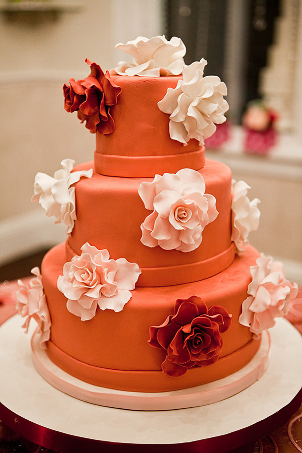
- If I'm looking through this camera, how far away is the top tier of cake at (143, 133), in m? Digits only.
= 0.965
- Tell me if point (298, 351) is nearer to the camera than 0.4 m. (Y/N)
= N
